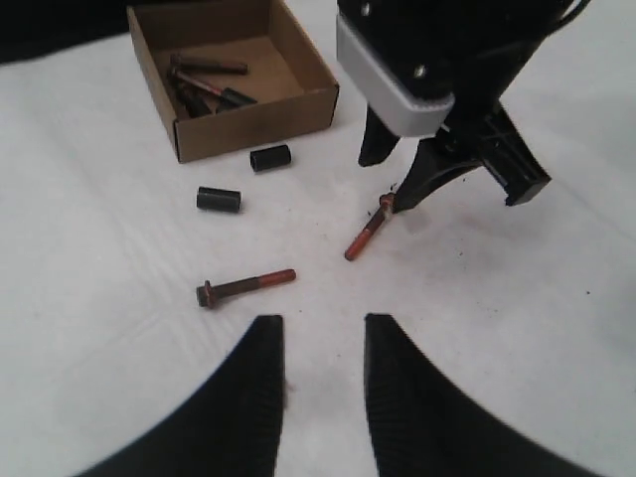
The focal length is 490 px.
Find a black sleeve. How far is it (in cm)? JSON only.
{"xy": [220, 199], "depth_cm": 39.5}
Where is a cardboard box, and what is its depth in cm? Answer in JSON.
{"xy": [253, 123], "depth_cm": 42.6}
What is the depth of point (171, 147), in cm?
43.7
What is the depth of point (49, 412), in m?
0.305
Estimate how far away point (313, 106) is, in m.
0.443
